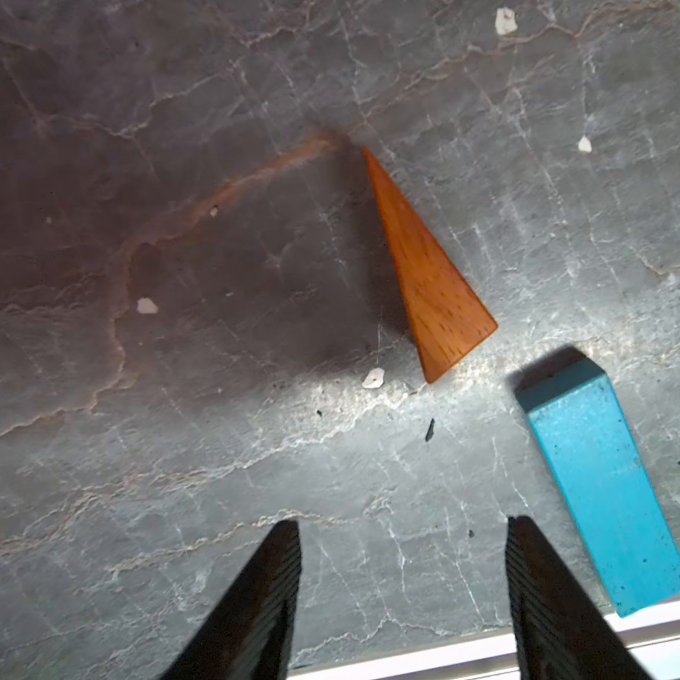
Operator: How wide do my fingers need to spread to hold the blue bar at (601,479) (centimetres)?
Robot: 2.9 cm
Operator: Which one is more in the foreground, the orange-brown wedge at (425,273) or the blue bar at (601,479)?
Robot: the orange-brown wedge
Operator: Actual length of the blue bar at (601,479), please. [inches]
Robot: 3.8 in
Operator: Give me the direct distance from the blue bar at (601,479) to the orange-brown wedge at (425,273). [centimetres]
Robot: 9.6 cm
